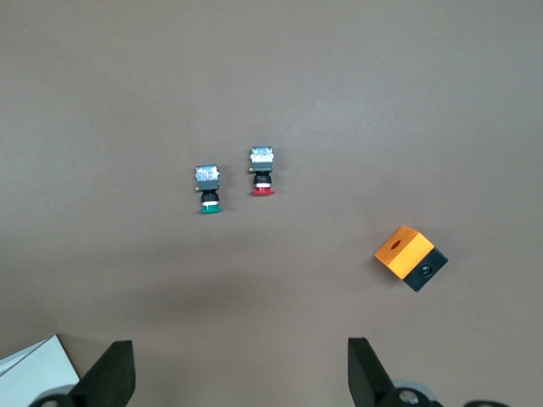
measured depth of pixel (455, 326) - 64.8 cm
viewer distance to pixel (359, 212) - 62.8 cm
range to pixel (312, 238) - 63.3 cm
